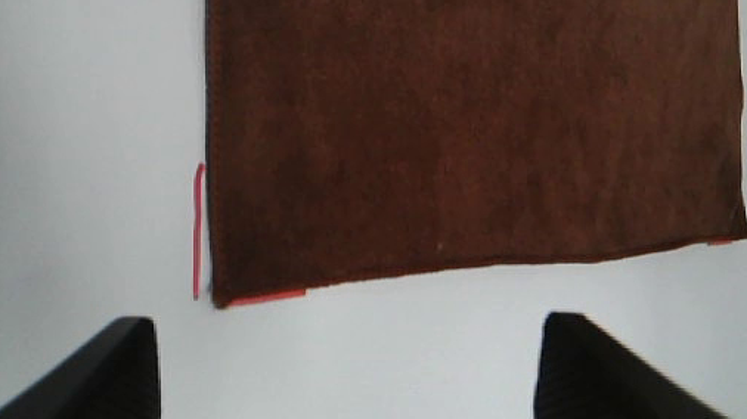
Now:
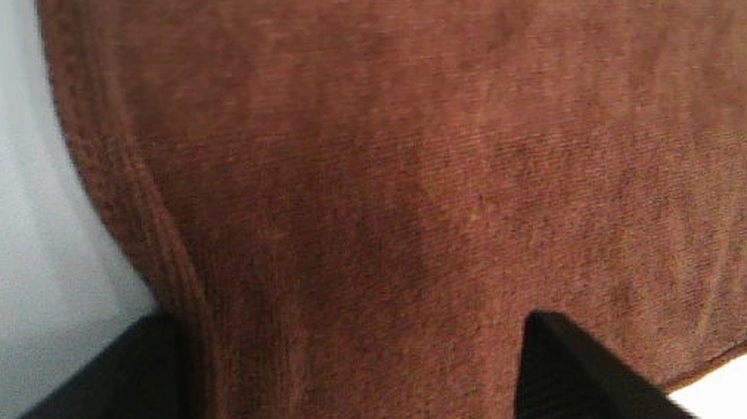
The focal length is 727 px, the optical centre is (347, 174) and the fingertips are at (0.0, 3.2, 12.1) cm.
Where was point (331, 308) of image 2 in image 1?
[347, 127]
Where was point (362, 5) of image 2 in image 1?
out of view
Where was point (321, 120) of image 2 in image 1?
[345, 18]
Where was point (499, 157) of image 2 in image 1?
[451, 67]
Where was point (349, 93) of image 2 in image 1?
[361, 8]
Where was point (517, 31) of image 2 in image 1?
out of view
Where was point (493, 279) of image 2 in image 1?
[447, 142]
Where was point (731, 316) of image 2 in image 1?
[623, 227]
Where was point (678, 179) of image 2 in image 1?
[576, 116]
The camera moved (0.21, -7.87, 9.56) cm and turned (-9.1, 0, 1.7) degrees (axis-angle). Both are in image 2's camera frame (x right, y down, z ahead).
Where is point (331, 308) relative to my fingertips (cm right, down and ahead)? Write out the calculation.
Same point in image 1: (347, 127)
Lens distortion: small
With the camera's turn undone = (347, 127) rotated by (9.1, 0, -1.7) degrees = (344, 9)
Disparity in y = 9 − 308 = -299 px
Pixels from centre = 9 − 174 = -165 px
Depth = (focal length × move down − pixels from centre × move ahead) / disparity = (727 × (-7.87) − (-165) × 9.56) / (-299) = (-5721.49 − (-1577.4)) / (-299) = -4144.09 / (-299) = 13.9 cm
Right of the camera = (x − centre x) × depth / focal length = (331 − 347) × 13.9 / 727 = -0.3 cm
Down from the camera = (y − centre y) × depth / focal length = (308 − 174) × 13.9 / 727 = 2.6 cm
From the fingertips = (right, down, depth) − fingertips = (-0.3, 2.6, 13.9) − (0.0, 3.2, 12.1) = (-0.3, -0.6, 1.8) cm
Between the fingers? no
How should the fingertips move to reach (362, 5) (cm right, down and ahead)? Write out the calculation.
Same point in image 1: out of view, so can't triangulate
Depth ≈ 13.7 cm
Right of the camera = (x − centre x) × depth / focal length = (362 − 347) × 13.7 / 727 = 0.3 cm
Down from the camera = (y − centre y) × depth / focal length = (5 − 174) × 13.7 / 727 = -3.2 cm
From the fingertips = (right, down, depth) − fingertips = (0.3, -3.2, 13.7) − (0.0, 3.2, 12.1) = (0.3, -6.4, 1.6) cm
Between the fingers? no
